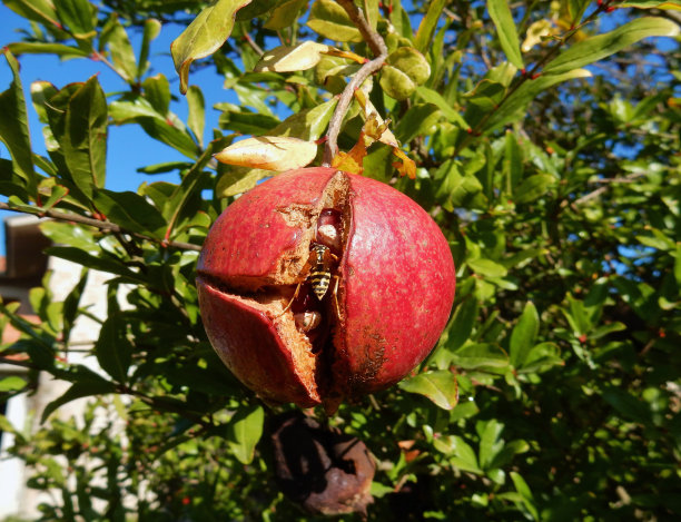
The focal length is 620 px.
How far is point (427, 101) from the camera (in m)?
0.244
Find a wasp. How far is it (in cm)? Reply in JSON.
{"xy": [317, 273], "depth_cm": 17.3}
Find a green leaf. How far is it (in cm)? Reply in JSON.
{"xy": [81, 133], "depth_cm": 21.8}
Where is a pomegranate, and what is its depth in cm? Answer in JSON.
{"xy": [324, 287], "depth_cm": 17.0}
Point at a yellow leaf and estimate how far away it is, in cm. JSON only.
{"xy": [269, 153], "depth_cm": 19.1}
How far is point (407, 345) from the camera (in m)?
0.174
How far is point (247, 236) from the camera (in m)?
0.171
